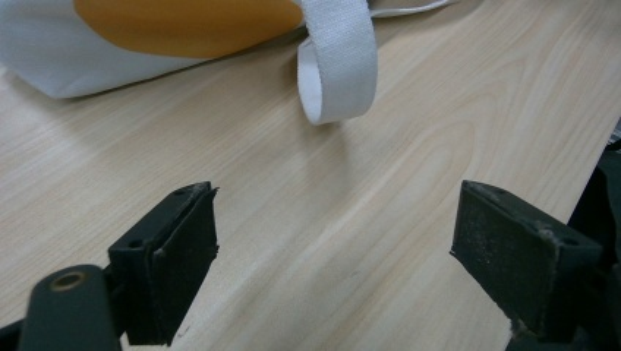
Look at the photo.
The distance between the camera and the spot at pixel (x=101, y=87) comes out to 172 mm.
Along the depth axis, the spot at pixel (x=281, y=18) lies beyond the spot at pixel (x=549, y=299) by 110 mm.
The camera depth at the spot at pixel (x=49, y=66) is 155 mm.
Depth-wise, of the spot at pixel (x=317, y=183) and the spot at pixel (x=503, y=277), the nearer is the spot at pixel (x=503, y=277).
